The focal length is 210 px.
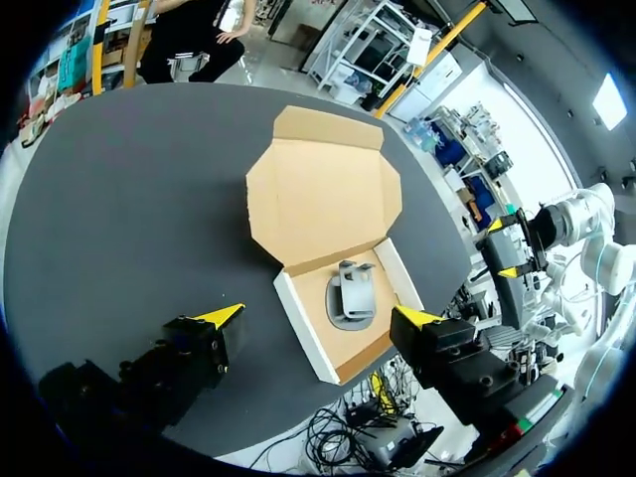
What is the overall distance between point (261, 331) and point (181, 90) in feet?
1.697

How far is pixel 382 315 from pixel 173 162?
1.312 feet

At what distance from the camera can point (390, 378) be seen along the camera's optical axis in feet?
3.401

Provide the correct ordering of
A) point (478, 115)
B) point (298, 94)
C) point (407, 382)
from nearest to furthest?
point (298, 94) < point (407, 382) < point (478, 115)

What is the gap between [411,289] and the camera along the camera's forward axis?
307mm

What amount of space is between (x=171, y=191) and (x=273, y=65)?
343.3 cm

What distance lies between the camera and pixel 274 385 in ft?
0.614

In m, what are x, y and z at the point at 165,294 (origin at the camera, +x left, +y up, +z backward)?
(0.168, -0.067, -0.176)

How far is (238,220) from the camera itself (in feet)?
0.866

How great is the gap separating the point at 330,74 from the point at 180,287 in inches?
127.19

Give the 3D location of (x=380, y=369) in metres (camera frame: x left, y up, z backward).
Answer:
(-0.362, -0.815, -1.030)

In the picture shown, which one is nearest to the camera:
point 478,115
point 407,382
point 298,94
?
point 298,94

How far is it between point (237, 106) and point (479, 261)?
143.3 centimetres

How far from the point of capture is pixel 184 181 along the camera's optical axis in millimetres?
246

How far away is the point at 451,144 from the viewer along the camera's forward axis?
345.9 cm

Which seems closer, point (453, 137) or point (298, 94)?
point (298, 94)

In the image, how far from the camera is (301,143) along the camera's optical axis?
0.735ft

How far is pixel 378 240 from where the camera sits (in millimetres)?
332

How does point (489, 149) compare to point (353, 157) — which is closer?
point (353, 157)

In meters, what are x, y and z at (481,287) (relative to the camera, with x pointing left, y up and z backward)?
(-1.930, -0.650, -1.897)

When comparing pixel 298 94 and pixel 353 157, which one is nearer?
pixel 353 157

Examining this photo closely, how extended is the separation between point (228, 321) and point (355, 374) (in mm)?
188

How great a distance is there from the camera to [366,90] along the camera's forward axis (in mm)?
2754
